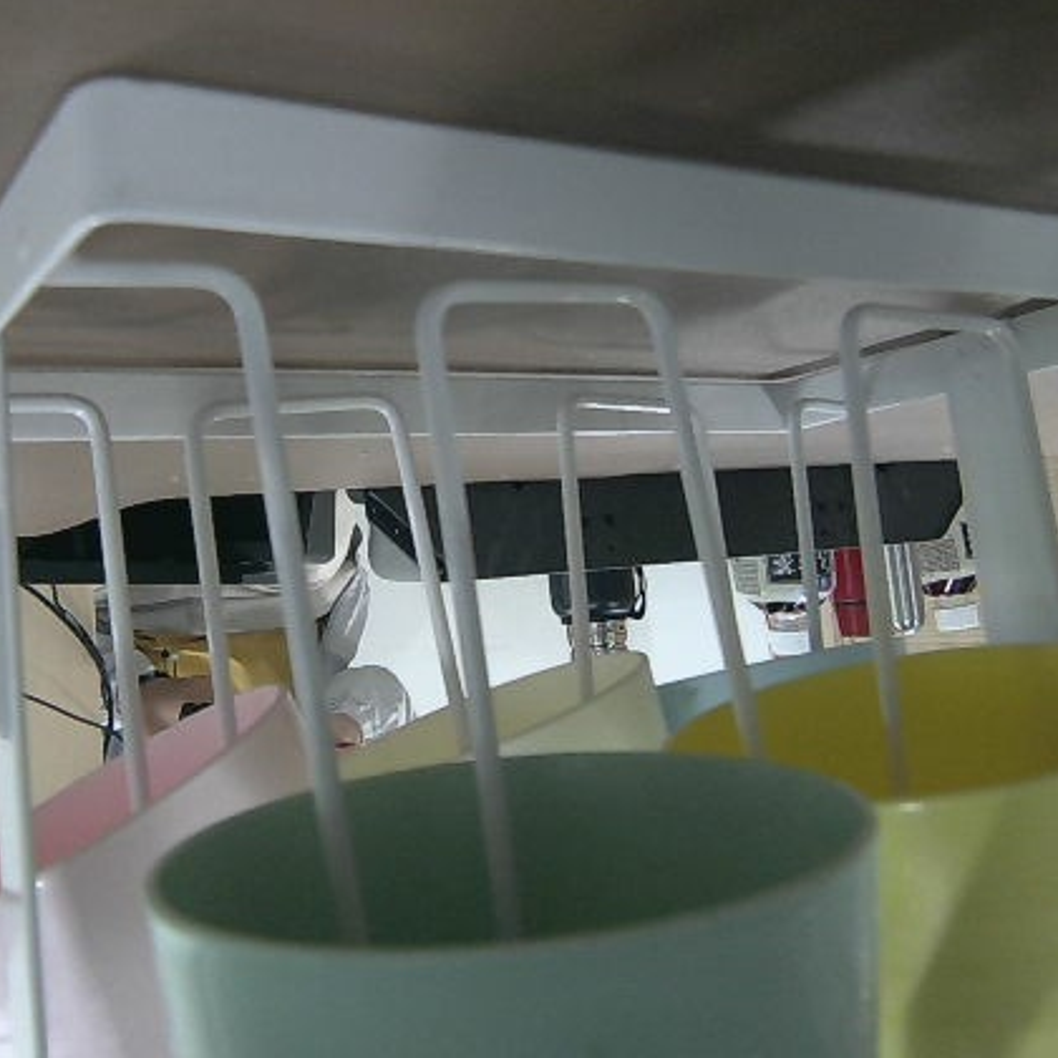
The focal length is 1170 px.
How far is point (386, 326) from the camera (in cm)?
22.7
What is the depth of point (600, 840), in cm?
16.1
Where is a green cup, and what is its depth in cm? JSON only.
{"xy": [696, 945], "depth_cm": 9.3}
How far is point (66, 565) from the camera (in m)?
0.521
